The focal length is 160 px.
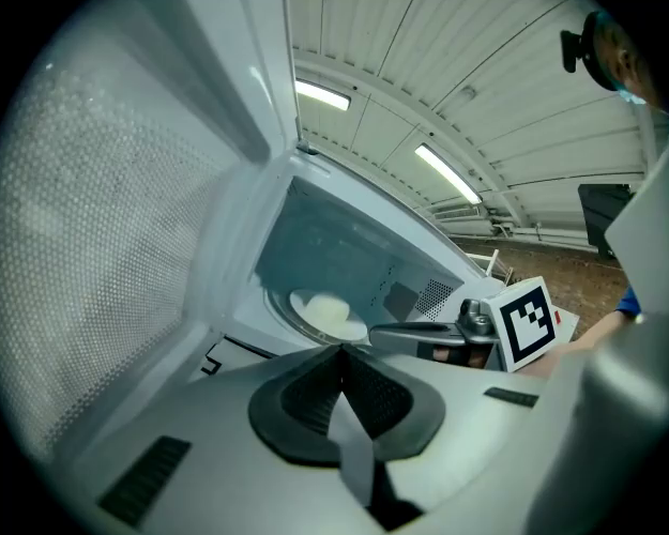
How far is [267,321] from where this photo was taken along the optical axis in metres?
0.20

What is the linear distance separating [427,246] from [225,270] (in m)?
0.22

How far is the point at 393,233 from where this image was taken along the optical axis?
181 millimetres

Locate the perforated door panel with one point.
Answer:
[123,242]

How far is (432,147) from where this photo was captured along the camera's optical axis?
182.6 centimetres

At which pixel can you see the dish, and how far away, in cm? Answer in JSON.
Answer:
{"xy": [327, 310], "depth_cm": 26.1}

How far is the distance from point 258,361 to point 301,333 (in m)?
0.07

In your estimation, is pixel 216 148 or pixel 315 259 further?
pixel 315 259

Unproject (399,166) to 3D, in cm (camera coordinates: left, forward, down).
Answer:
(-127.7, 274.7, -199.9)

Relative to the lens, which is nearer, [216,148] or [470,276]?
[216,148]

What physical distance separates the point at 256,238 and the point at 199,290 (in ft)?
0.24

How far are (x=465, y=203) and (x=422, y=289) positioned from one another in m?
3.43

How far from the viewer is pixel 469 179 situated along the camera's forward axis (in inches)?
76.23

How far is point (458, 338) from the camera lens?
0.12 m

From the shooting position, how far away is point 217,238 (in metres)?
0.10

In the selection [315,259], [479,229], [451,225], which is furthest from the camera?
[451,225]

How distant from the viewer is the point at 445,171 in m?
1.72

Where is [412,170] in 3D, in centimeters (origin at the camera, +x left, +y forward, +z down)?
(-150.3, 266.8, -188.1)

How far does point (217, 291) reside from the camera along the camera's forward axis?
0.13 meters
